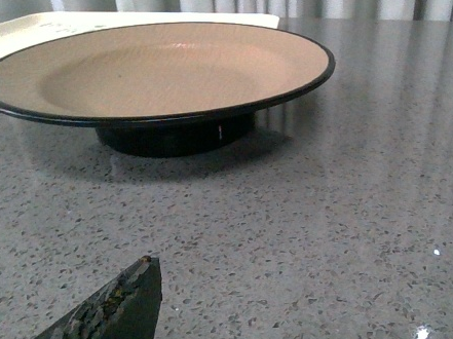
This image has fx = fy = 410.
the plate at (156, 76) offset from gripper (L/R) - 11.3 cm to the left
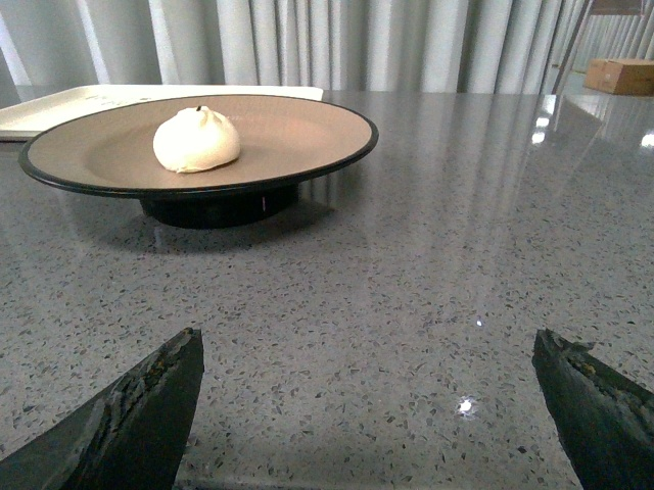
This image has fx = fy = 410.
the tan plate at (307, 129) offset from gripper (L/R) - 2.5 cm to the left
